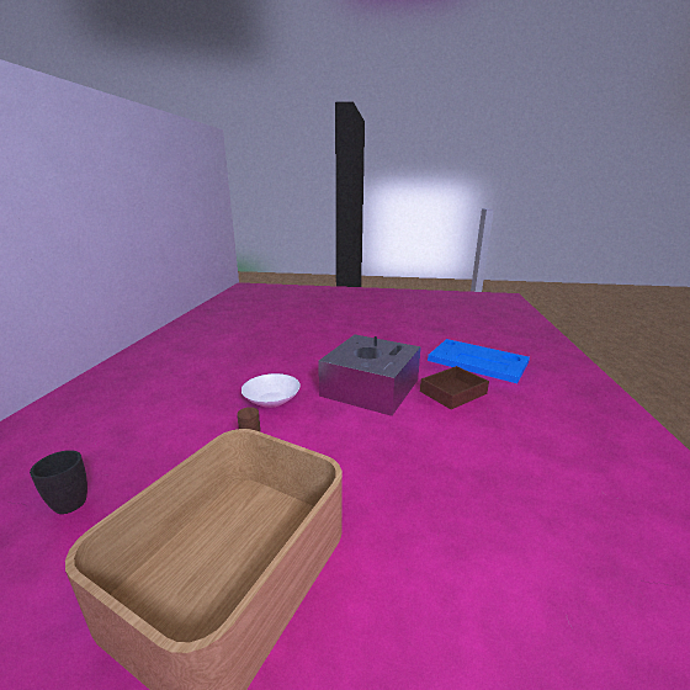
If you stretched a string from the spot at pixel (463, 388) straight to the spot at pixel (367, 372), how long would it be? 8.5 in
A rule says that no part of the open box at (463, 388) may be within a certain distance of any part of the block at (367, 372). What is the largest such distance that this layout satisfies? 0.7 in
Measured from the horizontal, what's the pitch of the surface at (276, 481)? 90°
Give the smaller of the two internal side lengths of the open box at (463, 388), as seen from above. 2.8 in
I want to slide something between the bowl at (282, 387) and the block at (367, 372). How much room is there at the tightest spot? 1.4 in
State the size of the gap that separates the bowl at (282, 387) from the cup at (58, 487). 9.6 in
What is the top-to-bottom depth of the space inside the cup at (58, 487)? 2.3 in
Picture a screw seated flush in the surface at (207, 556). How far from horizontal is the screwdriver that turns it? 90°
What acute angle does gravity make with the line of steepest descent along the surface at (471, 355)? 88°
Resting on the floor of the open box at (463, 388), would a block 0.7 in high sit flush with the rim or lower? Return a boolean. true
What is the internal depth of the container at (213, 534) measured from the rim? 3.0 in
